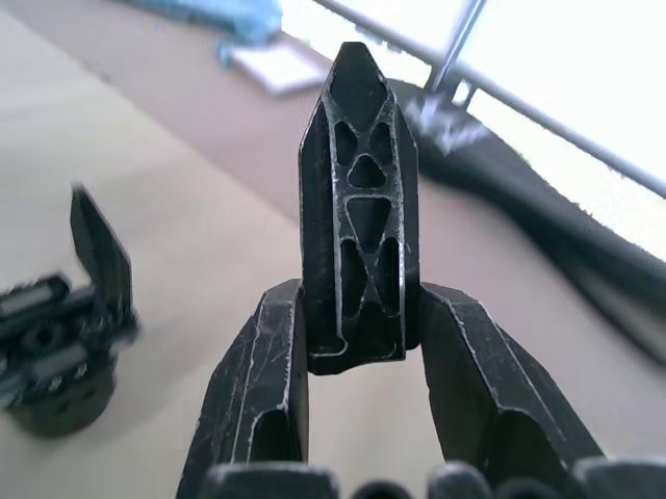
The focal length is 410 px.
Q1. Checking: how far is the spot at x=221, y=55 from my camera right now? Answer in centimetres.
A1. 53.2 cm.

Q2. Quick sanity check: the spot at x=330, y=136 more than 5 cm out from the camera? Reply YES or NO.
A2. YES.

Q3. From the camera's point of view, is the spot at x=500, y=340 or the spot at x=40, y=355 farther away?
A3. The spot at x=40, y=355.

